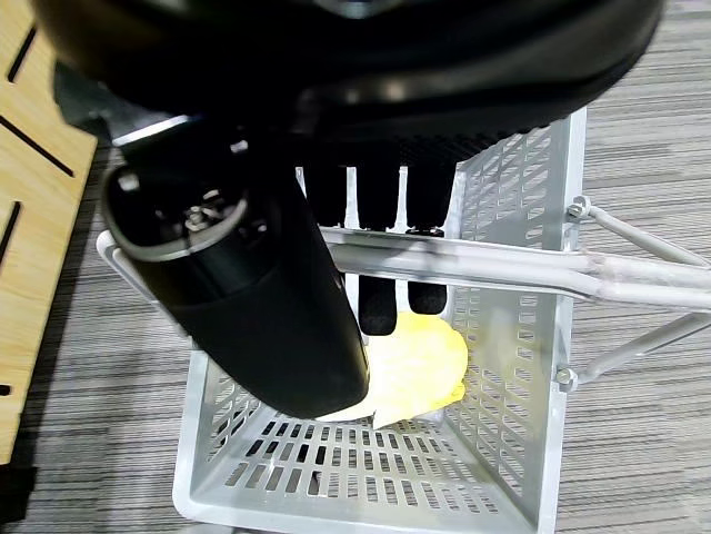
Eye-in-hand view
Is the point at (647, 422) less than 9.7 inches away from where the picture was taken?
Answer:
No.
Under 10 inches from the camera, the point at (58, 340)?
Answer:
No.
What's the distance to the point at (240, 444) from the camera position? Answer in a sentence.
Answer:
I'd estimate 10.4 inches.
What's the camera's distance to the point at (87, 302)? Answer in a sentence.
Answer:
It's about 28.9 inches away.
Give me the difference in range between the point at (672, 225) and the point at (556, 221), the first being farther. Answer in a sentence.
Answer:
The point at (672, 225) is 18.0 inches farther back.
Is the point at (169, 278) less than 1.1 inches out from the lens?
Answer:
No.
